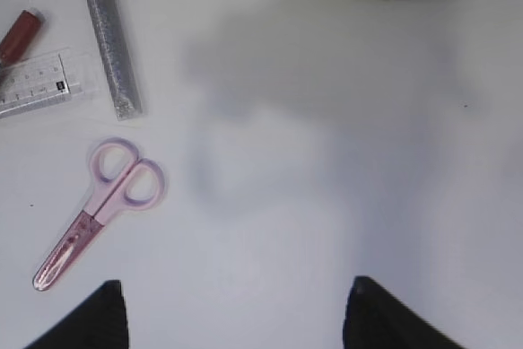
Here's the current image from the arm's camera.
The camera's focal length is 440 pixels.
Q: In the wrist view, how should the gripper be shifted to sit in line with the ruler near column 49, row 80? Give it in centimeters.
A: left 11.3, then up 2.5
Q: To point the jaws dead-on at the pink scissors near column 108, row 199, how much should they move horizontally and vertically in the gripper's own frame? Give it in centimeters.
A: left 8.2, then down 5.2
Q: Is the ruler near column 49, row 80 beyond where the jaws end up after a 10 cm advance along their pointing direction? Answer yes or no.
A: yes
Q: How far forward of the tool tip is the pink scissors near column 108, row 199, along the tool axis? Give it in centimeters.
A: 17.5
